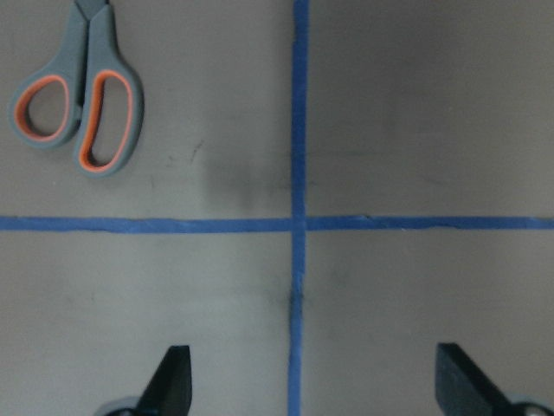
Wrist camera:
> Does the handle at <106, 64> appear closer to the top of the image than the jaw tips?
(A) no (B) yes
(B)
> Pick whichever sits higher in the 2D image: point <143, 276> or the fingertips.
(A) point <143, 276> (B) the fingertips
(A)
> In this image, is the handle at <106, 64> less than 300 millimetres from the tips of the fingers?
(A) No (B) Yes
(B)
